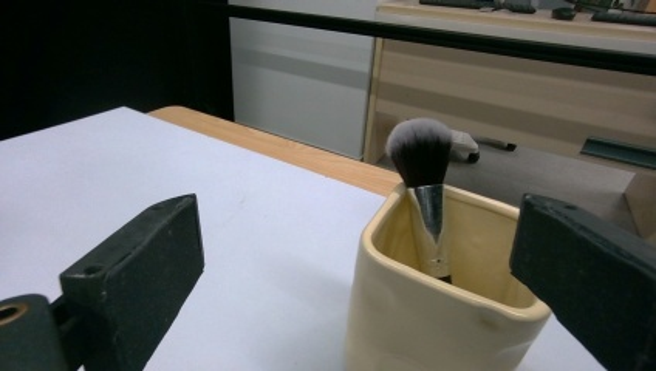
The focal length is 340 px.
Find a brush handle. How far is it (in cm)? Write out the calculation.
Pixel: (427, 197)
Opposite edges: (414, 234), (441, 232)
Size in pixels = sqrt((441 - 414)**2 + (234 - 232)**2) = 27 px
Real size ~ 1.5 cm
Distance = focal length * real size / size in pixels = 340 * 1.5 / 27 = 18.9 cm
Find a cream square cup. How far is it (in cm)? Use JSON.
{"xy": [427, 323], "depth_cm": 14.2}
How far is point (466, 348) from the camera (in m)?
0.137
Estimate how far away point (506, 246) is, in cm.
18.9
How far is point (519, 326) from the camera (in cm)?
12.5
